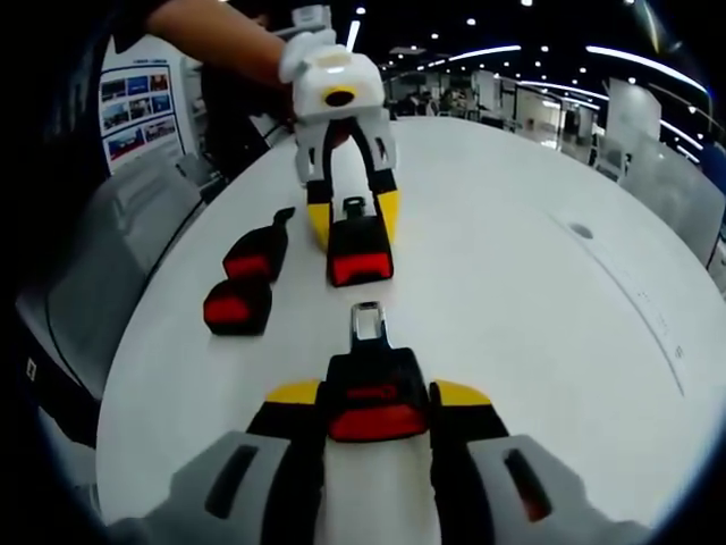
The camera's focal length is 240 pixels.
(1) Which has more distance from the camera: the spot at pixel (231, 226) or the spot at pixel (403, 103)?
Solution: spot at pixel (403, 103)
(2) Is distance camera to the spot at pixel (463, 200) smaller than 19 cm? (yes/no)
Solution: no
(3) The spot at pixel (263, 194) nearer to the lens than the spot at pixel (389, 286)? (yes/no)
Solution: no
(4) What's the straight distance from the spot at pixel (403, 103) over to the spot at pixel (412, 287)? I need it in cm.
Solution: 619.7
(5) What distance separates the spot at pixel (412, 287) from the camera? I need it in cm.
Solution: 18.5
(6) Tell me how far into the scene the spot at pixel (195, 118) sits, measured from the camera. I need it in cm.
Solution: 142.6
